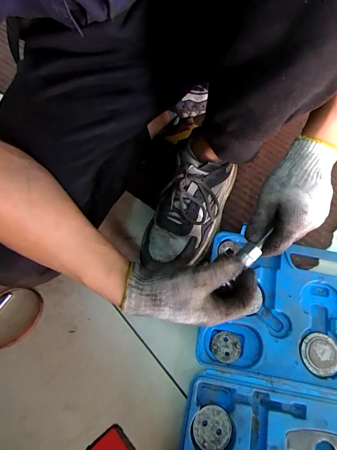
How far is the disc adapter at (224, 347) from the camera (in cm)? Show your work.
Edges: (225, 331), (225, 364)
Actual size ~ 4.5 cm
Apparent size = 364 - 331 = 33 px
Focal length ~ 270 px
Depth = focal length * actual size / apparent size = 270 * 4.5 / 33 = 36.8 cm
